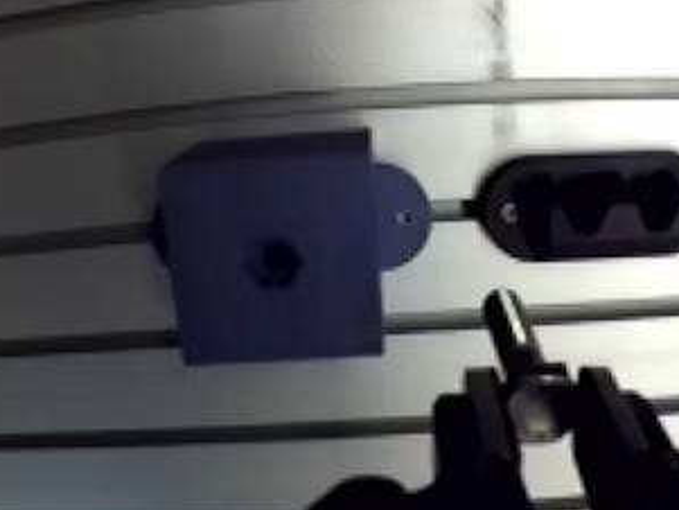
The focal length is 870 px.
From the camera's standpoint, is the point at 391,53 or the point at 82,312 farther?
the point at 82,312

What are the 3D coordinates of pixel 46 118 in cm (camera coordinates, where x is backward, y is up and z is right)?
(-36.4, 6.1, -12.9)

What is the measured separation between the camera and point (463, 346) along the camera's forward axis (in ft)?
1.26

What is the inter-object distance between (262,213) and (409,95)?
0.322 feet

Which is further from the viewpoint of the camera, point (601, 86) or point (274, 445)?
point (274, 445)

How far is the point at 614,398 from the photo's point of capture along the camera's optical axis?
0.509ft

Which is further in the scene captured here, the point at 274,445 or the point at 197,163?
the point at 274,445

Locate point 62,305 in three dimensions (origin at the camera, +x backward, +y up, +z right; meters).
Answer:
(-0.387, -0.022, -0.129)

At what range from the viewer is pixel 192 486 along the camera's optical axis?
0.41 m

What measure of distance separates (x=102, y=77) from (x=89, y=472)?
19.2 centimetres

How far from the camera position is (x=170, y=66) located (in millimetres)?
357

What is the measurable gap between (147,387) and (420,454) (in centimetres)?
13.2

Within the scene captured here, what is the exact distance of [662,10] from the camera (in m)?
0.34

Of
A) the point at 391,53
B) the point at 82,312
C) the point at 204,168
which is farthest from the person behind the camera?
the point at 82,312

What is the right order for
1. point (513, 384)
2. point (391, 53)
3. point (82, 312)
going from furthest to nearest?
point (82, 312) > point (391, 53) > point (513, 384)

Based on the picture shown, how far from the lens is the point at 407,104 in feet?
1.18

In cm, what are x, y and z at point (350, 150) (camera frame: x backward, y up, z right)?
(-30.4, 3.7, 0.4)

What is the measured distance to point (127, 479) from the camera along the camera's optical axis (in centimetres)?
40.9

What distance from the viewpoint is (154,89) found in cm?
35.9

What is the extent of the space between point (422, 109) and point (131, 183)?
0.13 metres

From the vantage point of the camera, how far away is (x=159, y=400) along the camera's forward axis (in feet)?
1.30

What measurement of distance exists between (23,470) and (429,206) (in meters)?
0.24

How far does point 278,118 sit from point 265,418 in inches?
5.43
